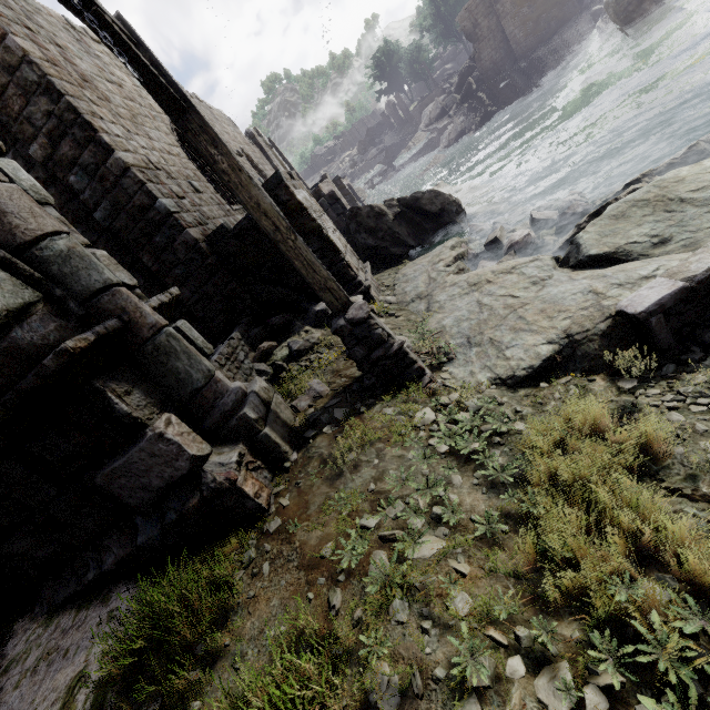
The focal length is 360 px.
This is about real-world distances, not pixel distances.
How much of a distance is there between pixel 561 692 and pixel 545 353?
124 inches

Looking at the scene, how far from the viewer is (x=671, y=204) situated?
5090mm

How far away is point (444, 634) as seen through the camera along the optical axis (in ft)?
7.13

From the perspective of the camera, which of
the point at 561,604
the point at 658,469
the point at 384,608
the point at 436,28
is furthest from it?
the point at 436,28

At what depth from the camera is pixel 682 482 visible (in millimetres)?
2512

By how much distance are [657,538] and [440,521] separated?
4.47 ft

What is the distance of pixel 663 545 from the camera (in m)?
2.17

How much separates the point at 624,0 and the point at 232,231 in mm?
21509

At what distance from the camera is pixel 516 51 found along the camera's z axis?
32.4 meters

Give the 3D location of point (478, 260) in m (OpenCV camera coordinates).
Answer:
(3.11, -2.38, 8.92)

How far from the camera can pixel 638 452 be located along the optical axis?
2580mm

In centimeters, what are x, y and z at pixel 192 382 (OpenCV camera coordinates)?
(-181, 30, 395)

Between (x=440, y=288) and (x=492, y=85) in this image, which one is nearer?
(x=440, y=288)

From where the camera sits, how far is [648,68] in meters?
15.7

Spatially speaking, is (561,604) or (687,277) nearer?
(561,604)

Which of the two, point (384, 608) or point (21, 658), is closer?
point (384, 608)

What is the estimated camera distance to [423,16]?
54344 millimetres

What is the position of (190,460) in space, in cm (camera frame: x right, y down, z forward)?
(-163, 105, 350)

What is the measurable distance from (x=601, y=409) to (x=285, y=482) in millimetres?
3288

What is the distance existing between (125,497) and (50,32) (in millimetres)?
11027

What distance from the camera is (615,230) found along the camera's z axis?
5383mm

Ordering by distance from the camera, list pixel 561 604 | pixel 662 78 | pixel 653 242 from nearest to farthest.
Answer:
pixel 561 604 < pixel 653 242 < pixel 662 78

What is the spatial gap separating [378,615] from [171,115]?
483 cm
